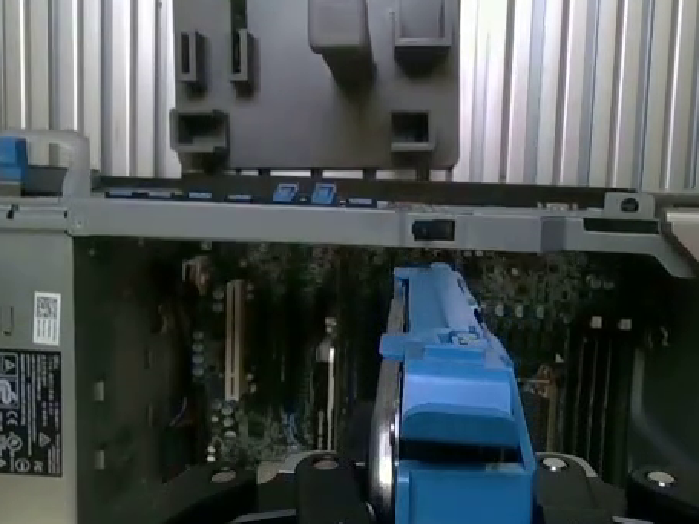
Has the disk at column 452, row 438 got more than 220 mm of space between it and the camera?
Answer:
Nope
Point column 521, row 212 — depth?
Answer:
300 mm
How far away does point column 313, row 94 sit from the point where this was shot?
Answer:
438 mm
